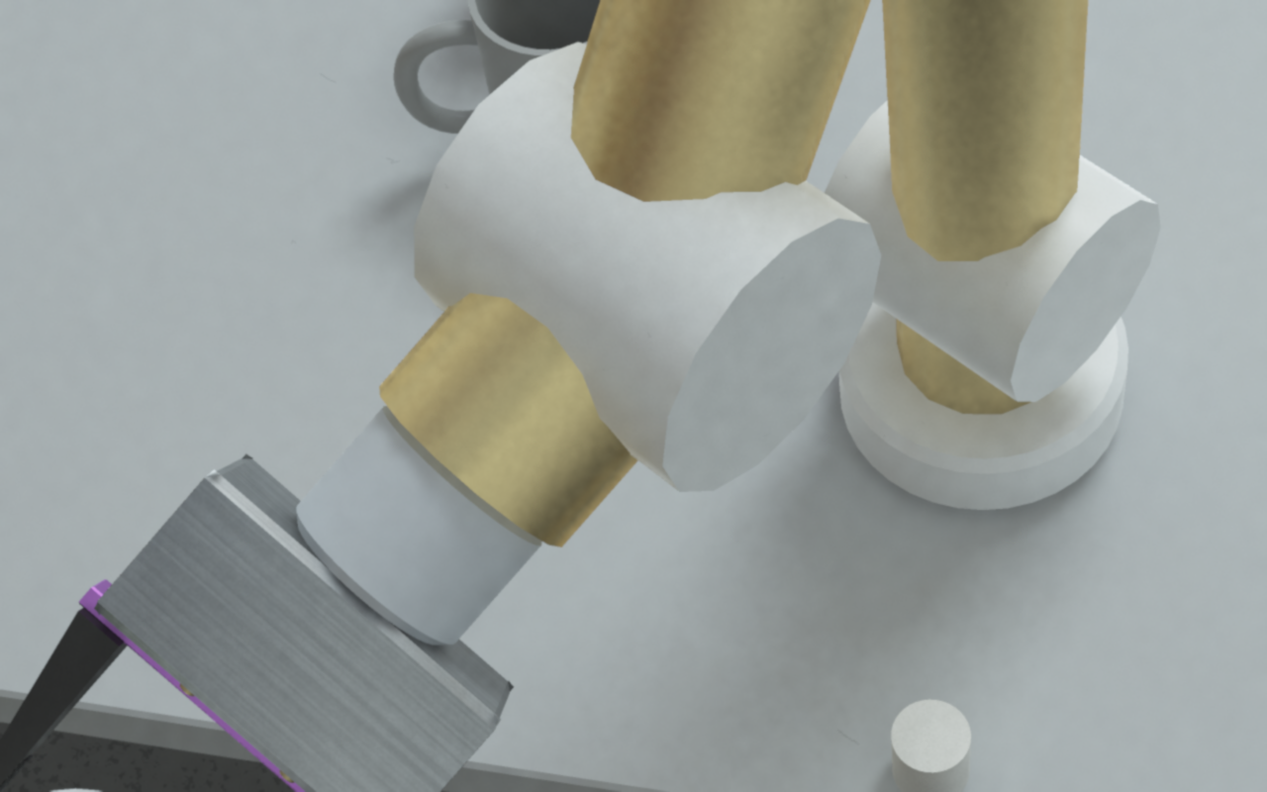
Camera-to-cap at (930, 747) range (centimetres)? Round it. Digits only.

87

Camera-to-point (61, 18) range (centimetres)? Round it. Digits only.

113

Camera-to-point (1032, 457) range (centimetres)? Round it. Digits only.

92

Camera-to-point (904, 725) range (centimetres)? Round it. Digits only.

87

Camera-to-point (902, 745) range (centimetres)? Round it. Digits only.

87

Camera-to-point (892, 212) range (centimetres)? Round it. Digits only.

86

I want to know how far point (520, 332) is from the camera. Give it in centimetres. Round it. Digits only.

63

